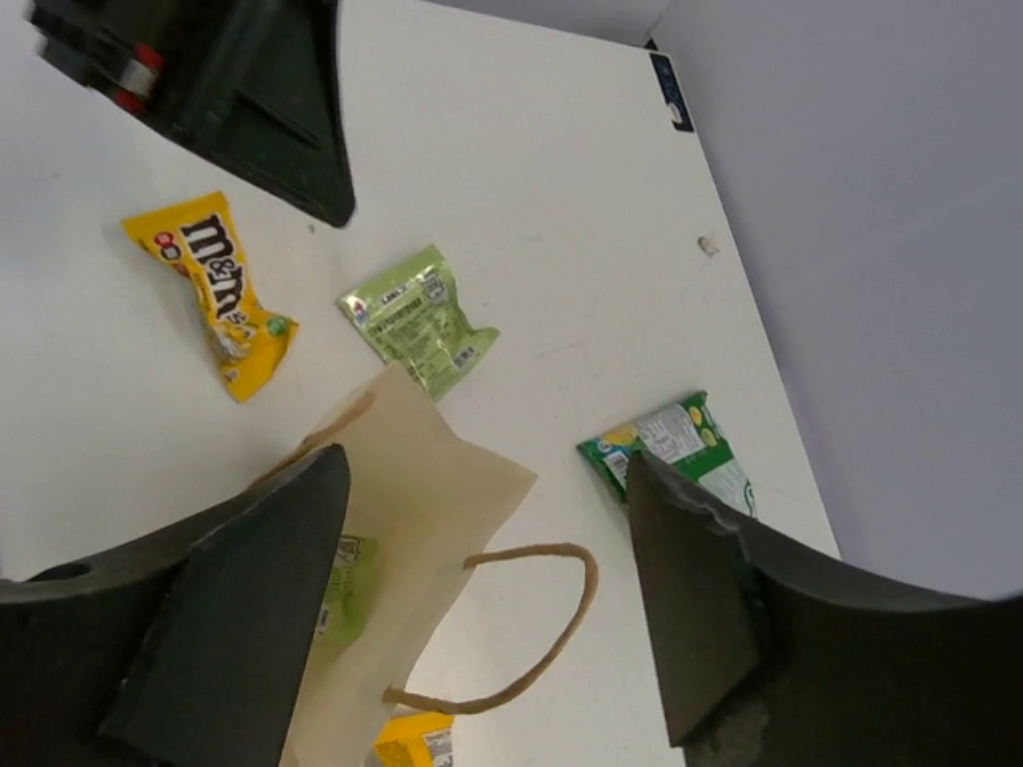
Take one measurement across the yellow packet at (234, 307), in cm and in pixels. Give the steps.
Actual span: about 12.5 cm
Opposite edges: (171, 208), (275, 370)
Span in the image = sqrt((275 - 171)^2 + (370 - 208)^2) = 193 px
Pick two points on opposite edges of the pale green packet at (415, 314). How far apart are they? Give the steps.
Actual span: about 10.2 cm
Opposite edges: (384, 271), (461, 377)
Span in the image = sqrt((461 - 384)^2 + (377 - 271)^2) = 131 px
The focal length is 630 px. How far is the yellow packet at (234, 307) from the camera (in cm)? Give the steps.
Distance = focal length * actual span / span in the image = 630 * 12.5 / 193 = 40.8 cm
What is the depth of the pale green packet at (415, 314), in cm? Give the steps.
Distance = focal length * actual span / span in the image = 630 * 10.2 / 131 = 49.1 cm
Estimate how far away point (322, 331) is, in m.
0.465
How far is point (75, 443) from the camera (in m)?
0.371
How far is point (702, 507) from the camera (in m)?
0.104
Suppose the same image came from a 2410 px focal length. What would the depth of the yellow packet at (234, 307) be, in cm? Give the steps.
Distance = focal length * actual span / span in the image = 2410 * 12.5 / 193 = 156.1 cm
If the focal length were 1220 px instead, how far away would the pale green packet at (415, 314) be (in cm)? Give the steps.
Distance = focal length * actual span / span in the image = 1220 * 10.2 / 131 = 95.0 cm
